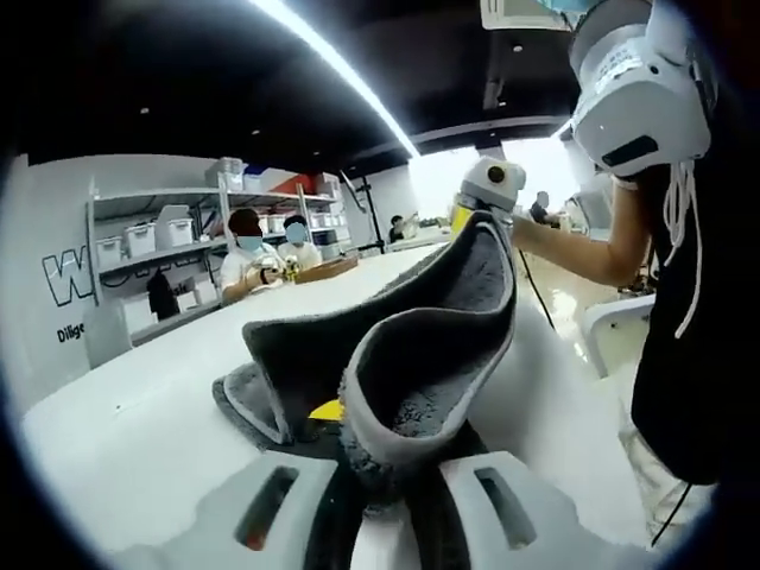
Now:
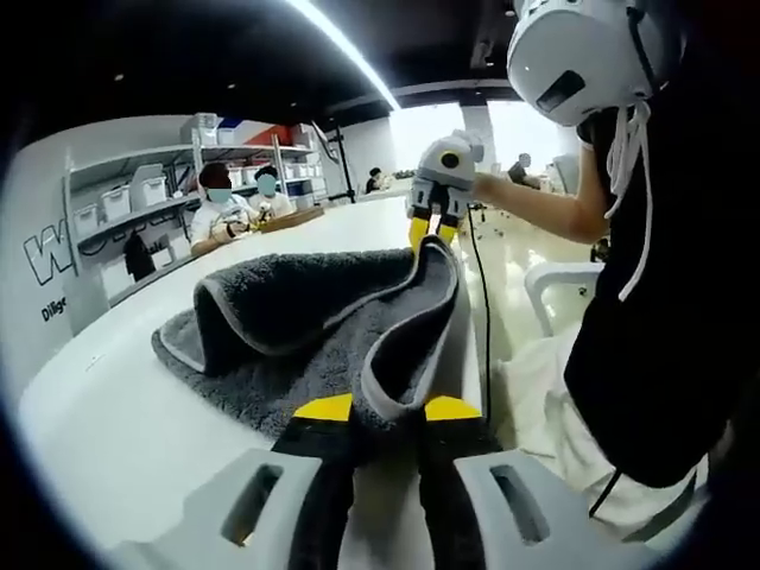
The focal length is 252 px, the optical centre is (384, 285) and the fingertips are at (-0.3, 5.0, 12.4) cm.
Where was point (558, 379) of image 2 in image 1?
[625, 418]
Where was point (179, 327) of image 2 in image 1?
[246, 380]
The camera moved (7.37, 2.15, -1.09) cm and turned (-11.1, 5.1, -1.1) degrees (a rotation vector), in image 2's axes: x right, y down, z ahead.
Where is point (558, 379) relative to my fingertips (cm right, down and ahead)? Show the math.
Match in image 1: (625, 418)
Lens distortion: too large to triangulate
Depth ≈ 22.5 cm
Right of the camera ≈ 20.3 cm
Down from the camera ≈ 10.9 cm
Offset = (right, down, depth) - fingertips = (20.3, 10.9, 22.5) - (-0.3, 5.0, 12.4) = (20.6, 5.9, 10.1) cm
Would the fingertips close on that exact spot? no
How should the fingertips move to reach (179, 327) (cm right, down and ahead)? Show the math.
Match in image 1: (246, 380)
Lens distortion: too large to triangulate
Depth ≈ 22.4 cm
Right of the camera ≈ -24.5 cm
Down from the camera ≈ 5.0 cm
Offset = (right, down, depth) - fingertips = (-24.5, 5.0, 22.4) - (-0.3, 5.0, 12.4) = (-24.2, 0.0, 10.0) cm
Would the fingertips close on that exact spot? no
